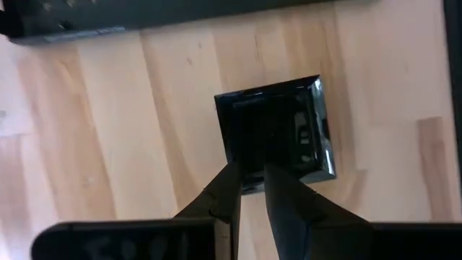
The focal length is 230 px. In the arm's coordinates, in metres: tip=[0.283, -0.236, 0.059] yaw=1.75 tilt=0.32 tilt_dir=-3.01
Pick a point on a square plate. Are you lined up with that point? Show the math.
Square plate: pixel (278, 135)
Where the gripper would land: (248, 161)
Offset right in the picture ≈ 0.018 m
Offset up in the picture ≈ 0.016 m
Picture right, in the arm's axes = (cos(yaw), sin(yaw)) = (cos(1.75), sin(1.75)) = (-0.178, 0.984)
Picture up, in the arm's axes = (-sin(yaw), cos(yaw)) = (-0.984, -0.178)
Move = offset right × picture right + offset up × picture up = 0.018 × (-0.178, 0.984) + 0.016 × (-0.984, -0.178) = (-0.019, 0.015) m
Target = tip + move = (0.283, -0.236) + (-0.019, 0.015) = (0.264, -0.221) m
Distance to move = √((-0.019)² + 0.015²) = 0.024 m
Lined up (within 0.02 m)? 0.024 ≥ 0.02, so no
